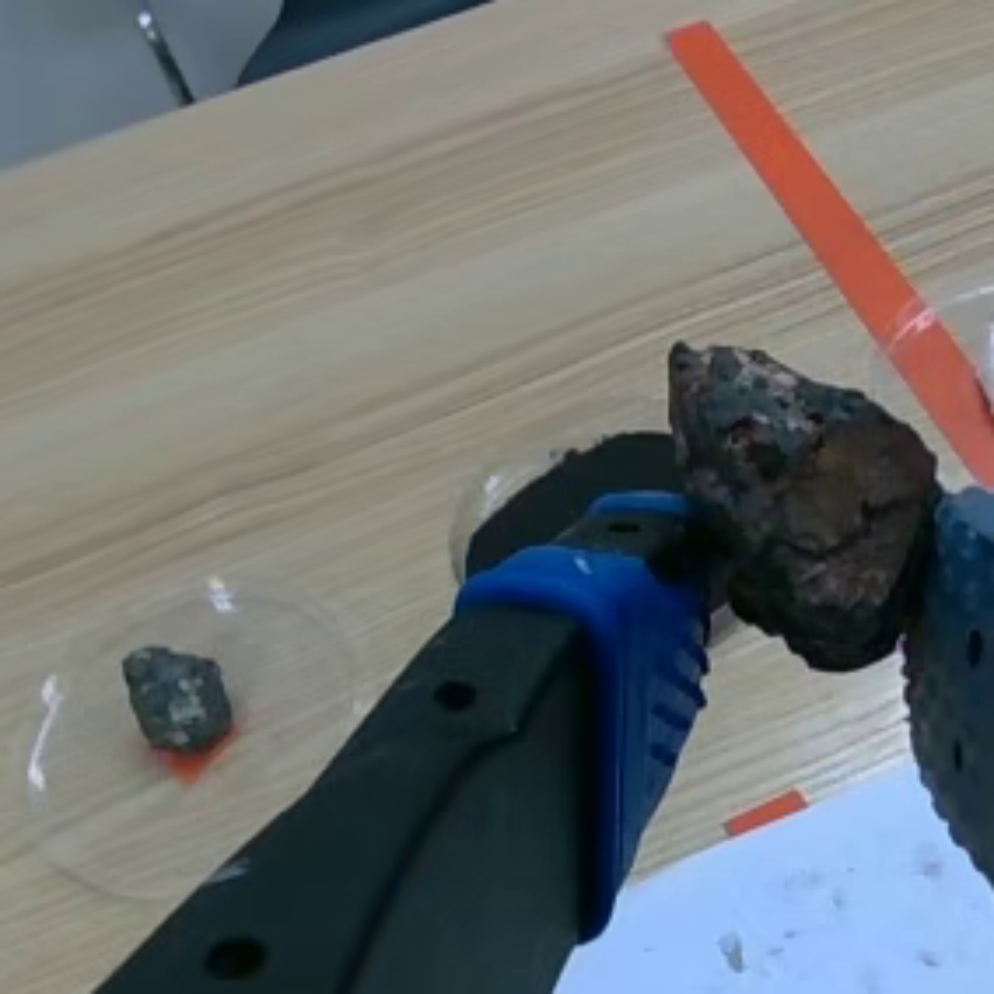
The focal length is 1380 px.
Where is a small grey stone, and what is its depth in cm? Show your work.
Pixel: (176, 701)
Edge pixels: (162, 648), (197, 754)
Size in the image = √((197 - 162)² + (754 - 648)²) = 112 px
Real size ≈ 2.9 cm
Depth = focal length · real size / size in the image = 1380 · 2.9 / 112 = 35.7 cm
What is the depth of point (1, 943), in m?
0.33
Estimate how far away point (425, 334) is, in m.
0.44
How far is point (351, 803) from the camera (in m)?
0.09
